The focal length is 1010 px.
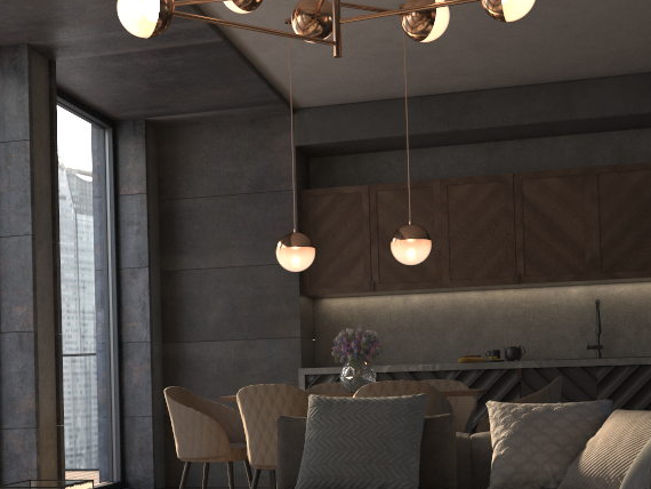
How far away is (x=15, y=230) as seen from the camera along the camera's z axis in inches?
246

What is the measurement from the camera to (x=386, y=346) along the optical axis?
8.42 m

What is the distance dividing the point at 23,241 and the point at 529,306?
408 cm

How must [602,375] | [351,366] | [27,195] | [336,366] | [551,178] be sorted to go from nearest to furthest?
[351,366], [27,195], [602,375], [551,178], [336,366]

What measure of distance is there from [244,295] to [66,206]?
165 cm

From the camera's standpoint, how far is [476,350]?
826 centimetres

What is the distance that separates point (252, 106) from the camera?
805cm

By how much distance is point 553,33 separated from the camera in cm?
684

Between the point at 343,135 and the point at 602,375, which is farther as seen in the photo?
the point at 343,135

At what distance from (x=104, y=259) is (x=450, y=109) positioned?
2.96m

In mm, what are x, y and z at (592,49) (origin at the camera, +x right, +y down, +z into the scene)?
(1812, -1312, 7204)

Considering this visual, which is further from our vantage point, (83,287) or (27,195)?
(83,287)

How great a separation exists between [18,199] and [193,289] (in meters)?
2.31

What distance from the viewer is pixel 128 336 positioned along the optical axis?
8.05m

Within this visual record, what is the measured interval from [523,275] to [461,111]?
136 centimetres

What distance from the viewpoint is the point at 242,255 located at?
828cm

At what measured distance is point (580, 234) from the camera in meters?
7.87

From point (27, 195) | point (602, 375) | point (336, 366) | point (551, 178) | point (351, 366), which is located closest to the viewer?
point (351, 366)

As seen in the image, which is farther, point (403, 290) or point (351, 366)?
point (403, 290)

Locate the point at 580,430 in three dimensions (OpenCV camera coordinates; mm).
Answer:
(1030, 750, 4079)

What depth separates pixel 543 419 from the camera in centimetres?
414

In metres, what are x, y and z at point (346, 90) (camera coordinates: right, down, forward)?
(0.15, -1.16, 7.91)

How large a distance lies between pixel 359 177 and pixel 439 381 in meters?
2.52
